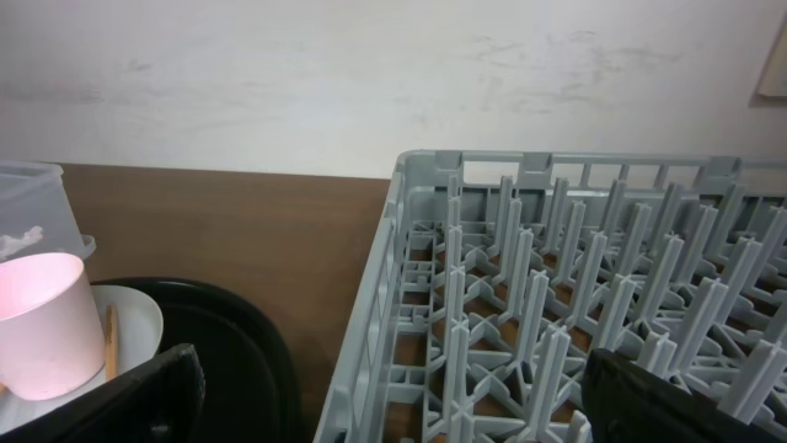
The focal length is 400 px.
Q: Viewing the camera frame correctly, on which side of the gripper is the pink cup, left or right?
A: left
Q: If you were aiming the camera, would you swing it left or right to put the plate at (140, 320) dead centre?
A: left
